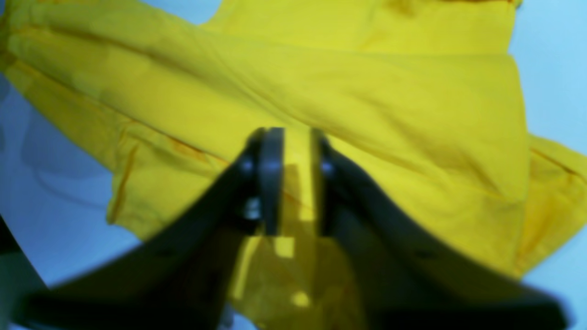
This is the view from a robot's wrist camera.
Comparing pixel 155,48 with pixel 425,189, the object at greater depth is pixel 155,48.
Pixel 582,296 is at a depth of twelve centimetres.
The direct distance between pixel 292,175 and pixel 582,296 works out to sixteen centimetres.
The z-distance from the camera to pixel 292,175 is seventeen centimetres.
